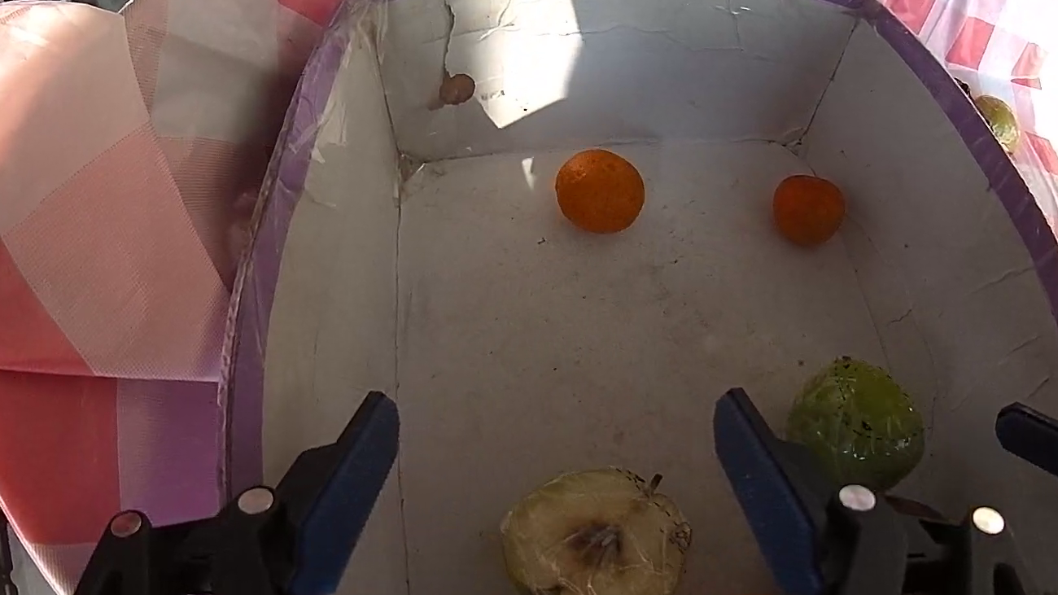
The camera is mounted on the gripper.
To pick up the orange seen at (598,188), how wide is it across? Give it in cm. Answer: 4.2 cm
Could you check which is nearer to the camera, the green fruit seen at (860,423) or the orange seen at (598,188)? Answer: the green fruit
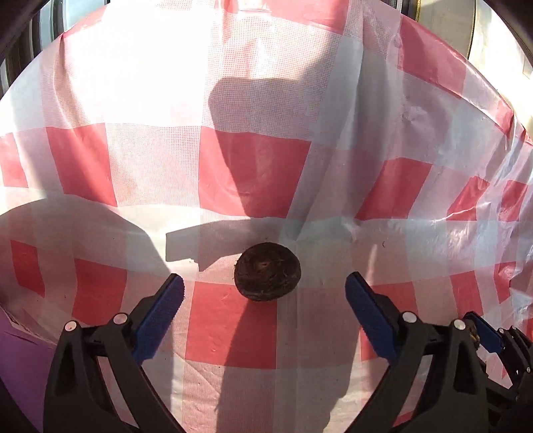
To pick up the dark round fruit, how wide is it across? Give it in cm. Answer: 3.8 cm
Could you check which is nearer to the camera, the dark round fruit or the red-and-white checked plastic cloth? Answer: the red-and-white checked plastic cloth
